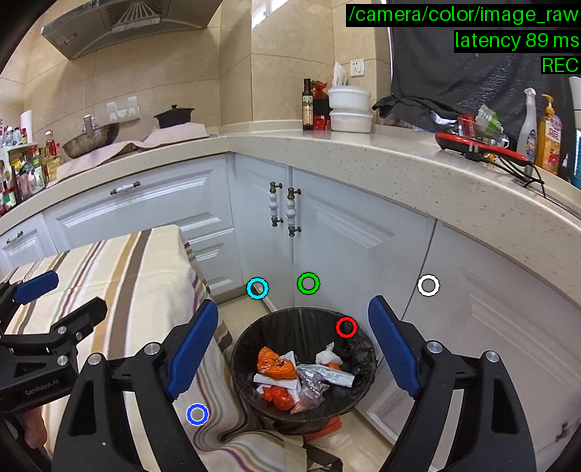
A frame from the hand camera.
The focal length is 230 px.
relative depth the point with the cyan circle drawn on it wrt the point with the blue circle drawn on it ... 32.7 inches
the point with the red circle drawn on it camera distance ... 17.1 inches
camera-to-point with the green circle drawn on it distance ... 22.7 inches
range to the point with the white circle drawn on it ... 10.7 inches
